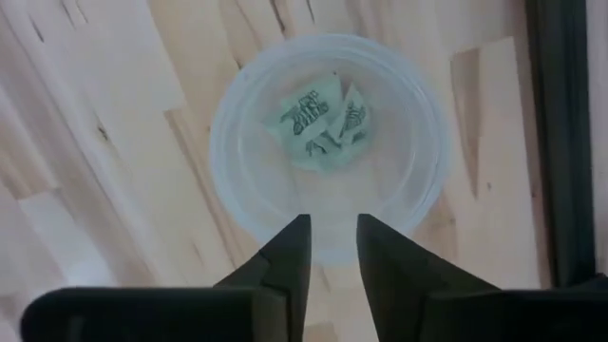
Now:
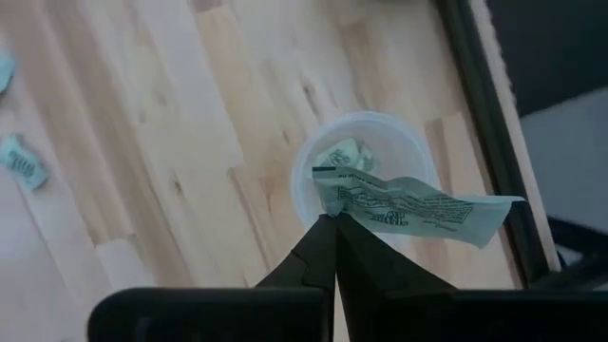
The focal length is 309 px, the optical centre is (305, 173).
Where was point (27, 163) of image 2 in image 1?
out of view
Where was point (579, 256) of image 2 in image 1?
out of view
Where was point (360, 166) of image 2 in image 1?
[342, 118]
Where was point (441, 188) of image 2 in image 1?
[461, 153]
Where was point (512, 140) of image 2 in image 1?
[590, 85]
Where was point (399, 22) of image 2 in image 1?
out of view
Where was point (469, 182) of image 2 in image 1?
[505, 147]
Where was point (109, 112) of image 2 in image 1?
out of view
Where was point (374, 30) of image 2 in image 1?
out of view
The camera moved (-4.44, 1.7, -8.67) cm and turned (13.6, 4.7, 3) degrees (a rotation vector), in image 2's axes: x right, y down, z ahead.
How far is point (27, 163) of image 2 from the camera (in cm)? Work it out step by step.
Same point in image 1: out of view, so can't triangulate
Estimated depth ≈ 29.4 cm
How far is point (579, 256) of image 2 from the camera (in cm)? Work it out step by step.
Same point in image 1: out of view, so can't triangulate
Estimated depth ≈ 30.2 cm
